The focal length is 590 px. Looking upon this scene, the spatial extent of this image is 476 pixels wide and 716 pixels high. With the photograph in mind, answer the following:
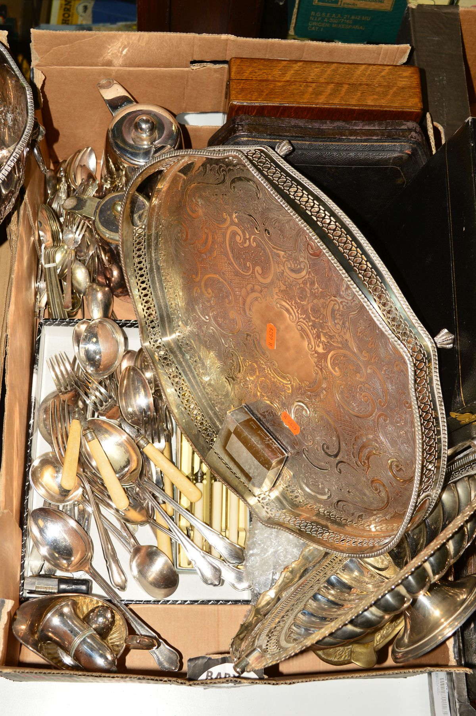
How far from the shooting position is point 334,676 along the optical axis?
2.25ft

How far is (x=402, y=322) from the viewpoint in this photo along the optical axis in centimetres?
41

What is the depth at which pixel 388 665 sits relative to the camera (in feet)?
2.90

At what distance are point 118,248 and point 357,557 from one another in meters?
0.54

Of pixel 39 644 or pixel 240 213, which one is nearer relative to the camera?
pixel 240 213

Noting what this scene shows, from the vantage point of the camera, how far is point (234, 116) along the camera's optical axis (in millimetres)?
798

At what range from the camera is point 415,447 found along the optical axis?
0.46m

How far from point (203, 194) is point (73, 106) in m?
0.46

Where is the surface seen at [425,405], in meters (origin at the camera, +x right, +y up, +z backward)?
(0.13, -0.03, -0.42)

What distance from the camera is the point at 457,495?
64 cm

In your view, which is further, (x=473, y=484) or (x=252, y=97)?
(x=252, y=97)

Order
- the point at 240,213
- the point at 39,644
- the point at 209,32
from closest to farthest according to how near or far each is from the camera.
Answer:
the point at 240,213
the point at 39,644
the point at 209,32

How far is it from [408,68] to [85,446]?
0.71 metres

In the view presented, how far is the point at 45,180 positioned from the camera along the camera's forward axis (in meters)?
0.97

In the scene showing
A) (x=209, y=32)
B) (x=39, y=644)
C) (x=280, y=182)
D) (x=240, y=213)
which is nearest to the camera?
(x=280, y=182)

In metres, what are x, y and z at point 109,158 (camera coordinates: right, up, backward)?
(-0.19, 0.30, -0.89)

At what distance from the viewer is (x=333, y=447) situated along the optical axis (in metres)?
0.60

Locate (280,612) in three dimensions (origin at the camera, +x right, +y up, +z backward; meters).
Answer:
(0.05, -0.28, -0.64)

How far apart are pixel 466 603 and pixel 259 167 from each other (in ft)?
1.72

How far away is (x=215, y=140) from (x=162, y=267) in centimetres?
22

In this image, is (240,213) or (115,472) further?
(115,472)

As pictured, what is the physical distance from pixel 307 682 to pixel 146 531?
0.30m

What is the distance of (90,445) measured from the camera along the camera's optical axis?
81 cm
